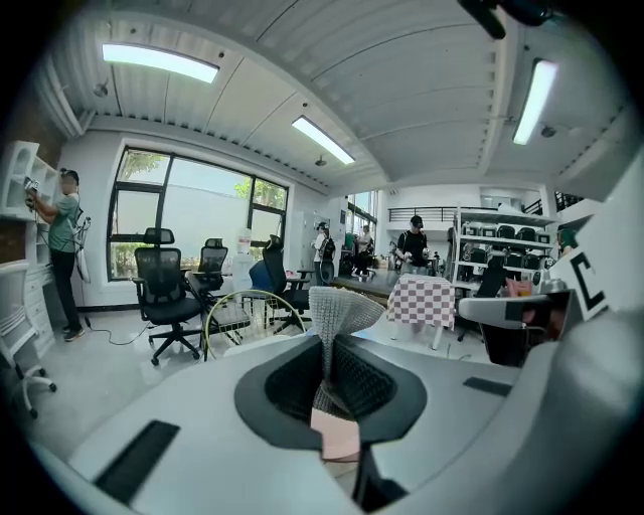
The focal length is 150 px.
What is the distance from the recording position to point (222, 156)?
6.997 feet

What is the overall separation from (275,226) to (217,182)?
158.8cm

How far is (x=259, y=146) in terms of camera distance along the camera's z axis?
2.343 m

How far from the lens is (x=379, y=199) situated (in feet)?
19.792

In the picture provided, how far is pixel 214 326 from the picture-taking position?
92.3 cm

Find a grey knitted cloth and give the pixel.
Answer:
(342, 310)

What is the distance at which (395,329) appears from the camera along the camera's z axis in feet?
5.616

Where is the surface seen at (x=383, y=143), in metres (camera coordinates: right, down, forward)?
(0.994, -1.933, 2.059)

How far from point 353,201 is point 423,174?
2986 millimetres

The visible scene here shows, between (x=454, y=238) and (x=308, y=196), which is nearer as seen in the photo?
(x=454, y=238)

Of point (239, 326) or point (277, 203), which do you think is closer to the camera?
point (239, 326)

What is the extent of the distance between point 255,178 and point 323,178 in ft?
5.550

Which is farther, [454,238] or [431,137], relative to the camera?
[454,238]

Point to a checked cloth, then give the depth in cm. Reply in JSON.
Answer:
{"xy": [424, 299], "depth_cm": 144.4}

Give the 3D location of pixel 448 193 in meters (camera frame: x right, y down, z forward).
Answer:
(5.312, -2.834, 5.122)

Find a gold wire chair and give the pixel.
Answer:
(238, 314)

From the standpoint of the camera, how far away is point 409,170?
2.689 meters

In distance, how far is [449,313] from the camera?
125.9cm

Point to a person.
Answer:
(62,236)

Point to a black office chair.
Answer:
(166, 295)

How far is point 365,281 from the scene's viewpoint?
3.952 metres

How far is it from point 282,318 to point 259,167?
9.440 feet
